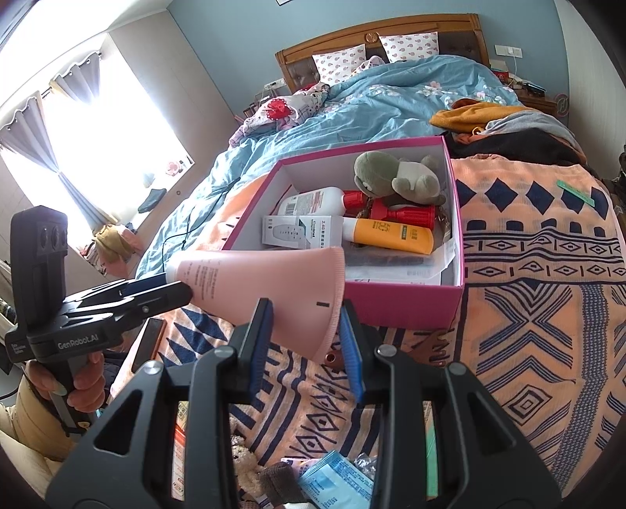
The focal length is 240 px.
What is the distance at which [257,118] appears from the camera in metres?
1.238

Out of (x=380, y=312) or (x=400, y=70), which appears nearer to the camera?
(x=380, y=312)

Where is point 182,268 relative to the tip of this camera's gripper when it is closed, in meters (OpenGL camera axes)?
(-0.093, 0.019, -0.037)

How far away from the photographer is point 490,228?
270 mm

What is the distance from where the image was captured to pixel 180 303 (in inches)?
6.20

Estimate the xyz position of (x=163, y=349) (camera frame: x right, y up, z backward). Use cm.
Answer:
(-28.3, -21.0, -39.4)

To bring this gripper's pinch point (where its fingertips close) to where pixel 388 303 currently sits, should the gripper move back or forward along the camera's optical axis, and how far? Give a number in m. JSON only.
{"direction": "forward", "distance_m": 0.082}

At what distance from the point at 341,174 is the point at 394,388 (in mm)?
379

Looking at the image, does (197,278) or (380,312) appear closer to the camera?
(197,278)

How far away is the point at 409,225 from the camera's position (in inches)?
11.57

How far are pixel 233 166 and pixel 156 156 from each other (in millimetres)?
1603

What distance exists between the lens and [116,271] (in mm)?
1600

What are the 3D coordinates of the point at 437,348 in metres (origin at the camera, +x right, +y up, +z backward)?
(0.147, -0.113, -0.218)

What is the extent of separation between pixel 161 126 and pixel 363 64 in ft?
6.435

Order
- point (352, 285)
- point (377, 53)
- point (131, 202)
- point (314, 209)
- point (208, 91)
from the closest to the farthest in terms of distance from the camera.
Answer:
point (352, 285), point (314, 209), point (377, 53), point (131, 202), point (208, 91)

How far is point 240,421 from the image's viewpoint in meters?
0.254

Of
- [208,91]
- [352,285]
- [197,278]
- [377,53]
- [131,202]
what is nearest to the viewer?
[197,278]

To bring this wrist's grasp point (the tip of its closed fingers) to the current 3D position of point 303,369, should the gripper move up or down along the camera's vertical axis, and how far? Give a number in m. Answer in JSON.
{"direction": "down", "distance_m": 0.116}

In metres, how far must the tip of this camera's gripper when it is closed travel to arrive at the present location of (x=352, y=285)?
0.086

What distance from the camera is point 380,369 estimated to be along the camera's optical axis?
7.1 centimetres

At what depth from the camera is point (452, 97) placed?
0.731m

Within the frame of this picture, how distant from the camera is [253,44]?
1.709m

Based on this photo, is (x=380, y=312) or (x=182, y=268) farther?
(x=380, y=312)

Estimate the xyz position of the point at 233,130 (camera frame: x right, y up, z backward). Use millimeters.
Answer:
(-838, 1381, -2594)

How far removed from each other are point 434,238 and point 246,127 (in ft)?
4.255

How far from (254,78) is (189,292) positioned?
2.646 meters

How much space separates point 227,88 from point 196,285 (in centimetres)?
289.4
